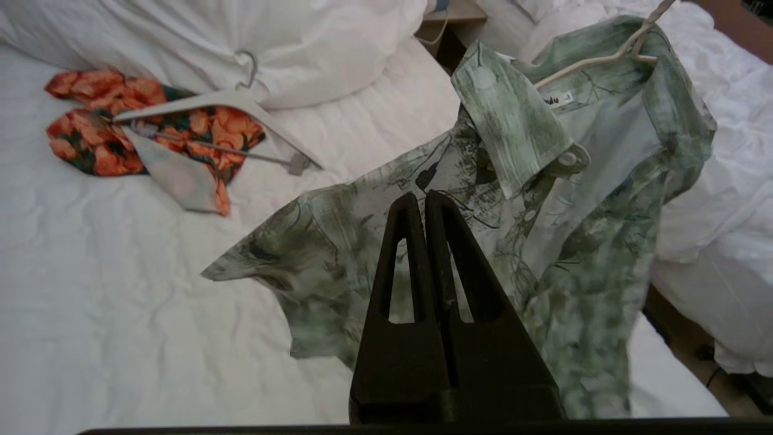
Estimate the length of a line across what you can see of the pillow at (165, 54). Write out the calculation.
Physical size ≈ 84.9 cm
Opposite edges: (28, 54), (391, 54)
Apparent size = 391 - 28 = 363 px
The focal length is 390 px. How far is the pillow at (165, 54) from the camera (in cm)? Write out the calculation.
Distance from the camera = focal length · physical size / apparent size = 390 · 84.9 / 363 = 91.2 cm
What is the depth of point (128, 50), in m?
0.849
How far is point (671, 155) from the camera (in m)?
0.272
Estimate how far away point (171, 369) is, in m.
0.572
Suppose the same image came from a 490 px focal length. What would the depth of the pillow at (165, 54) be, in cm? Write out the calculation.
Distance from the camera = focal length · physical size / apparent size = 490 · 84.9 / 363 = 114.6 cm
